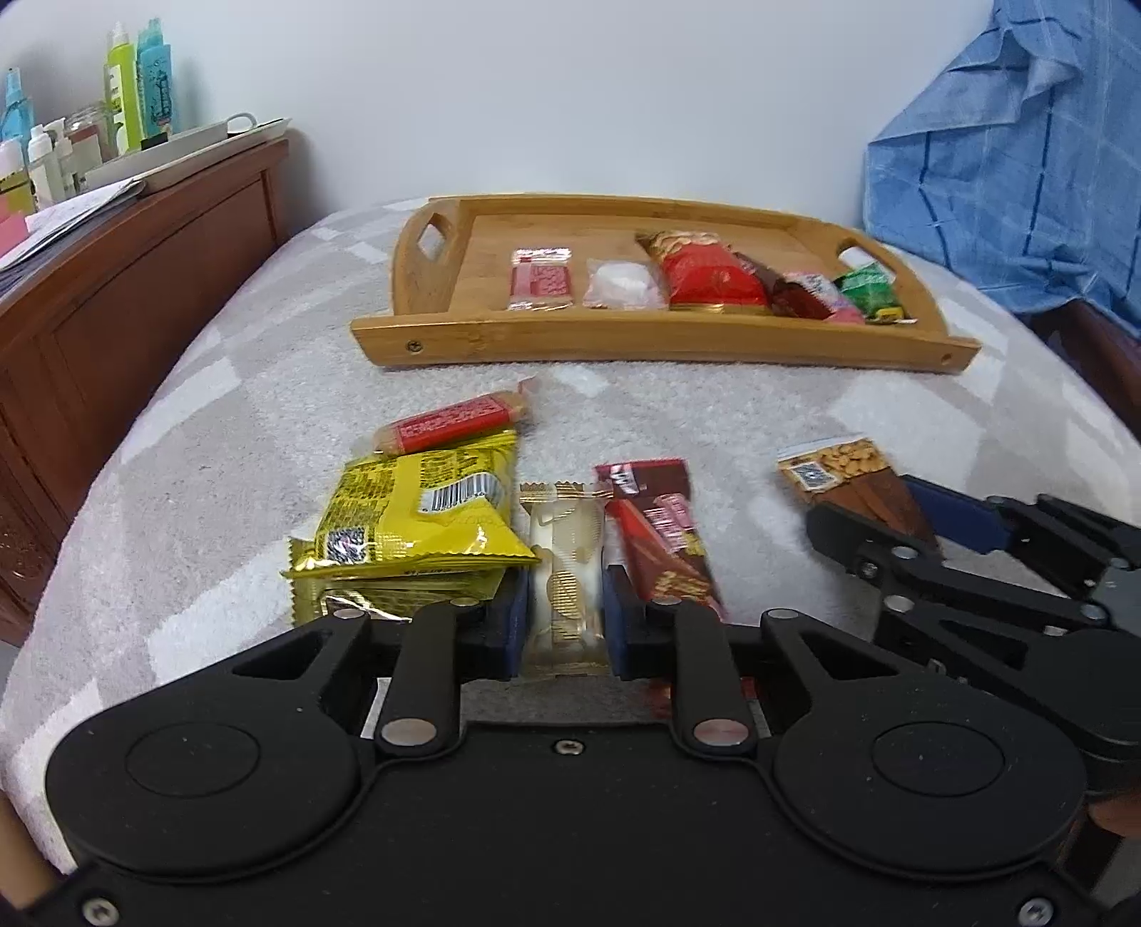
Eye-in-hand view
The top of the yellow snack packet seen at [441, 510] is 1.6 in above the table.
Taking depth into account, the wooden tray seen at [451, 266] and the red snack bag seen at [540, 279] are 2.6 in apart.
